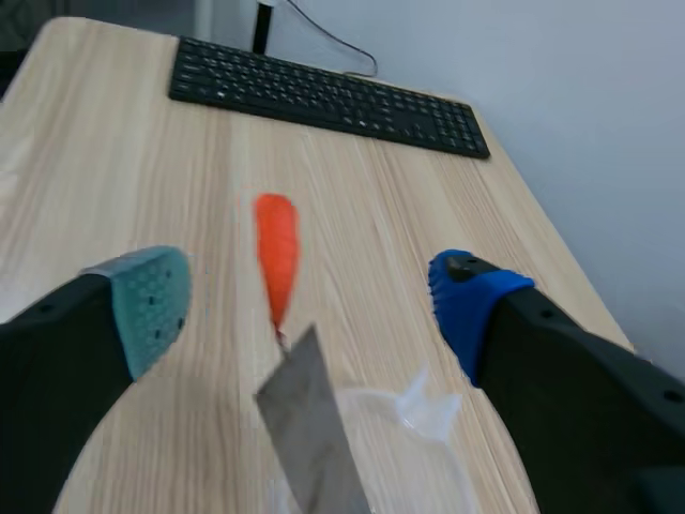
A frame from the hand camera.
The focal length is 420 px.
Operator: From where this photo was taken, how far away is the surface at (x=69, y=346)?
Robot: 7.9 centimetres
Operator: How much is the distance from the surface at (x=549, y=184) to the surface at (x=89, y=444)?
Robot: 70.2 centimetres
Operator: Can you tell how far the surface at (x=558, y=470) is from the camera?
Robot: 8.0 centimetres
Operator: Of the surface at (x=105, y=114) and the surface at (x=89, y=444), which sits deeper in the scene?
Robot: the surface at (x=105, y=114)
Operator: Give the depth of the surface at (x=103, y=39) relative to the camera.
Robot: 48.7 centimetres
